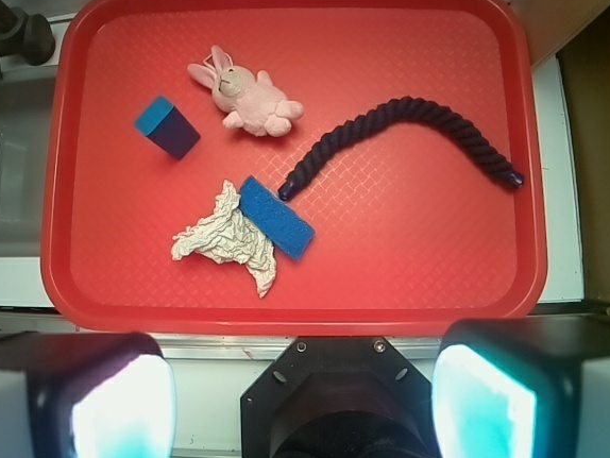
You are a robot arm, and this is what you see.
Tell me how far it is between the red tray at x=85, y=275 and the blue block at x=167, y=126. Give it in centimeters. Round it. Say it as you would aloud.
fifteen centimetres

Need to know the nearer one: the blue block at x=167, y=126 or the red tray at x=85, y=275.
the blue block

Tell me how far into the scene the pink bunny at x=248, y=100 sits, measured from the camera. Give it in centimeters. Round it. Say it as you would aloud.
twenty-seven centimetres

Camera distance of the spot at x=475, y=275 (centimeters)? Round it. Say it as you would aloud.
twenty-eight centimetres

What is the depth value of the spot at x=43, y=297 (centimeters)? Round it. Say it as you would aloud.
twenty-eight centimetres

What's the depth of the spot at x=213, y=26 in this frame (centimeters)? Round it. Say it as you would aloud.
thirty centimetres

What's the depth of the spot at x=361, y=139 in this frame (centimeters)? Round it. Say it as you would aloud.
twenty-nine centimetres

